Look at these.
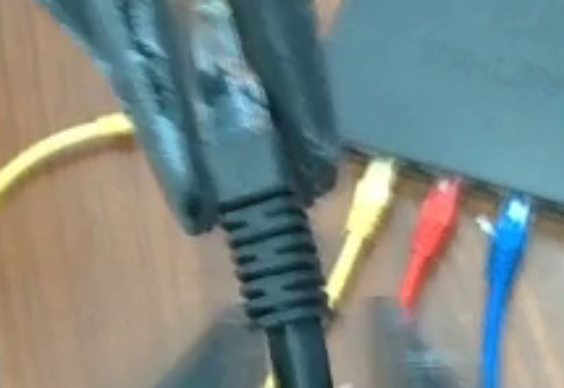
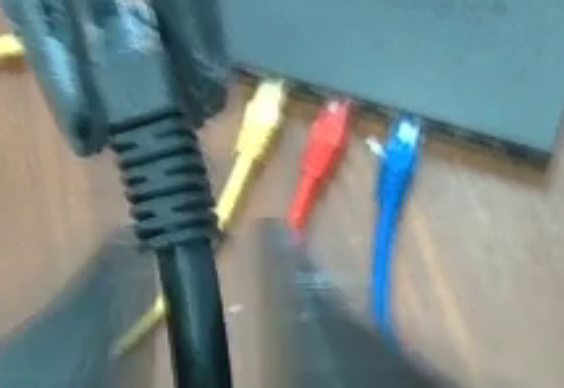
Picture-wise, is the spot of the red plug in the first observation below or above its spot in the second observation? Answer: below
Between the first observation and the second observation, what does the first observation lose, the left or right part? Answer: right
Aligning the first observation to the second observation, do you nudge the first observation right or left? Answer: left
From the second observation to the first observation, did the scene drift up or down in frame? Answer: down
